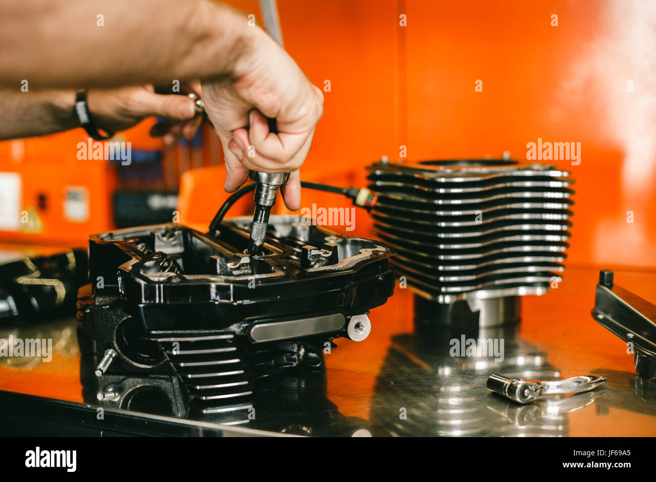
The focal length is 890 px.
The camera sees the chrome metal part seen at (540,386) at a depth of 0.76 meters.
The black wristband lies at roughly 0.87 meters from the camera.
Seen from the camera, the greasy black metal casting seen at (225,302) lies at a depth of 0.68 meters.
When the chrome metal part seen at (540,386) is compared to the greasy black metal casting seen at (225,302), the one with the greater longest dimension is the greasy black metal casting.
